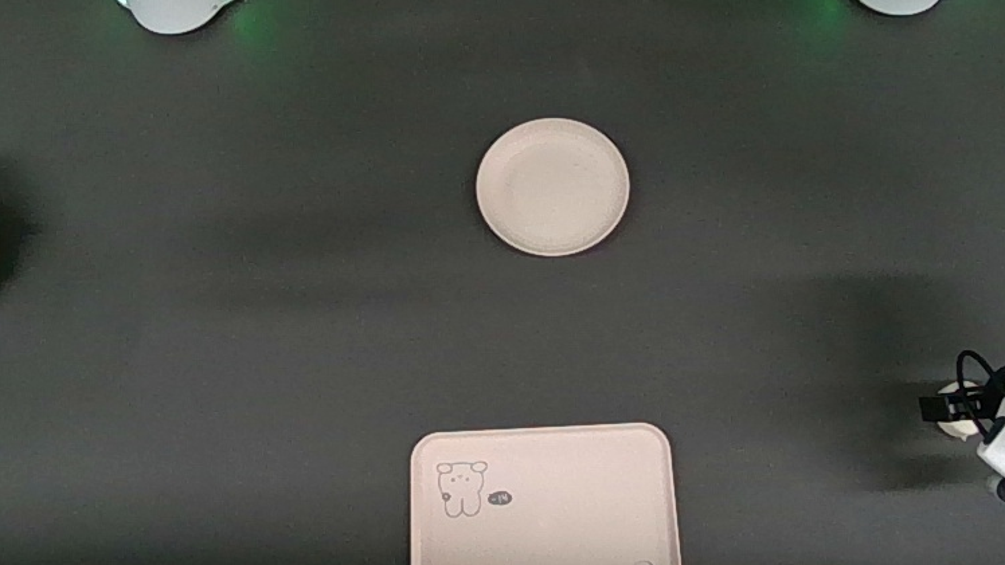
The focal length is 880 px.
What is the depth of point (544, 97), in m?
1.201
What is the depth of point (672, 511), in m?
1.001
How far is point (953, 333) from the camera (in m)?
1.062
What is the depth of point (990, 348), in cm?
105.5
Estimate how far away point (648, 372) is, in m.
1.068
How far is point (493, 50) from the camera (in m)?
1.224
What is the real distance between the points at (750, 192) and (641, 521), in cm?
44.6
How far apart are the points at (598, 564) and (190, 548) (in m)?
0.471
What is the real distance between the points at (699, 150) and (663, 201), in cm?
8.9
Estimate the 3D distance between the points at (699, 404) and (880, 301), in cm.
26.3
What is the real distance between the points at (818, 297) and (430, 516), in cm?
54.4
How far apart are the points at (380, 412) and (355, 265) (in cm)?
19.7
